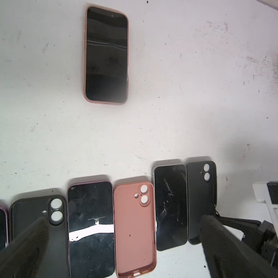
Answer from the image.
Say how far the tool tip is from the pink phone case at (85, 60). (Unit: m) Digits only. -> 0.239
